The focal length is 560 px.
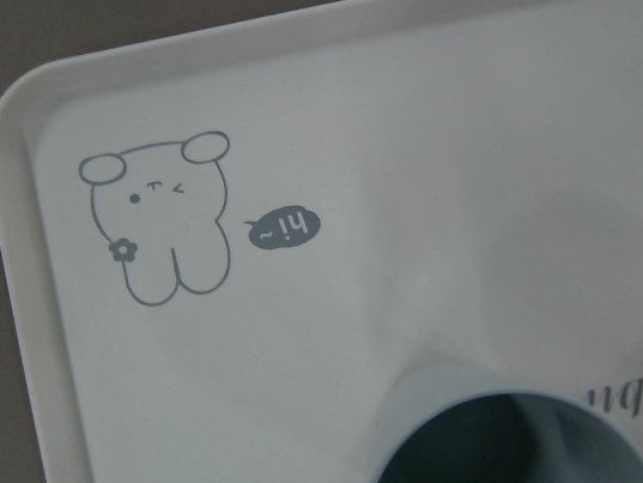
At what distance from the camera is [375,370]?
0.219 metres

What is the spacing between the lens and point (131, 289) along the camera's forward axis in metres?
0.221

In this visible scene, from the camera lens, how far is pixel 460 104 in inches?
8.69

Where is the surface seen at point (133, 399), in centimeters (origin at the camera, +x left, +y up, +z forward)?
(7.3, -6.2, 22.0)

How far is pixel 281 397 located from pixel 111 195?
10.4 cm

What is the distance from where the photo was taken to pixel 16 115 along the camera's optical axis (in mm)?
215

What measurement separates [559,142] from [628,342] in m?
0.084

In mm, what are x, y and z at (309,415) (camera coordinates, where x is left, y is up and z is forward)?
(5, -68, 219)

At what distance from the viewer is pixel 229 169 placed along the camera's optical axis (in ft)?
0.725

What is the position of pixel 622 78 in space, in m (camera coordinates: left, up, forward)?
(-0.121, 0.066, 0.220)

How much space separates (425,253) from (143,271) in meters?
0.111

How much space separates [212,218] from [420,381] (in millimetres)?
103

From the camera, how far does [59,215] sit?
22.1 centimetres

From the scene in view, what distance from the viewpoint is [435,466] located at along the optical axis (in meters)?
0.216

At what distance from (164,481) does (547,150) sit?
199 millimetres

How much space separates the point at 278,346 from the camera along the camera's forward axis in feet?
0.721

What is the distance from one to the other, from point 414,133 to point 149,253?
0.378 ft

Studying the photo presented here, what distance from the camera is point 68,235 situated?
22.1 centimetres
